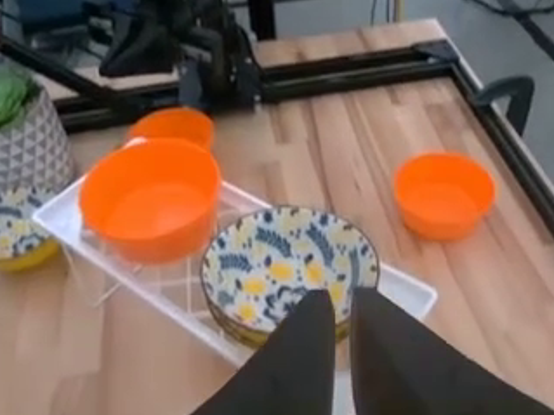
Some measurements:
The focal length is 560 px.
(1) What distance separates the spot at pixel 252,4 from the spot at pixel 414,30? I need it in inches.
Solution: Around 14 inches
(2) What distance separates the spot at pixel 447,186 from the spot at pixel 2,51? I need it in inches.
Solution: Around 24 inches
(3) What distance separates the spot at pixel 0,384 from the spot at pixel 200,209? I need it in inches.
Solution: Around 11 inches
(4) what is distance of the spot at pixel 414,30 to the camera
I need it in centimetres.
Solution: Around 99 centimetres
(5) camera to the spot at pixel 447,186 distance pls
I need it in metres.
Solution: Around 0.71 metres
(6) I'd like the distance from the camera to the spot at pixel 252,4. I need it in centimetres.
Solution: Around 118 centimetres
